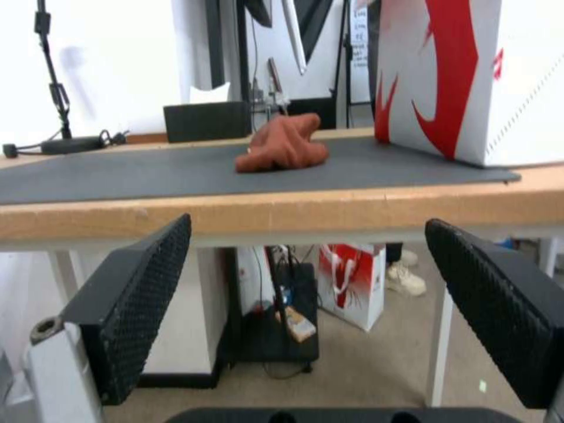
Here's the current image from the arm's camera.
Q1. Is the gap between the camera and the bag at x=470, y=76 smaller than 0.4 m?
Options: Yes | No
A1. Yes

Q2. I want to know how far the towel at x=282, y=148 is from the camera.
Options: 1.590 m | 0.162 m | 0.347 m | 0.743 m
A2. 0.347 m

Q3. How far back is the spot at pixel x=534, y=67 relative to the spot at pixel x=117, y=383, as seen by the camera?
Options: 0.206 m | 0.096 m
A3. 0.206 m

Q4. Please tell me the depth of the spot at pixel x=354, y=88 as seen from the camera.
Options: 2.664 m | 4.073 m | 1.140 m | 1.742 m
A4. 2.664 m

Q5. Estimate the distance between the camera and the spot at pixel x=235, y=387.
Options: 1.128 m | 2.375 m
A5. 1.128 m

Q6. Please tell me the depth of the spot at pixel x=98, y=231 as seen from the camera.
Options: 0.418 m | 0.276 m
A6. 0.276 m

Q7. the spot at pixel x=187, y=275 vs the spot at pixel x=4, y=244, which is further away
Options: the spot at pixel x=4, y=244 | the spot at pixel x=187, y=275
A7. the spot at pixel x=187, y=275

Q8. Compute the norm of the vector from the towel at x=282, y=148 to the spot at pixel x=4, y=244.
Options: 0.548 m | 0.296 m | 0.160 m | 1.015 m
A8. 0.296 m

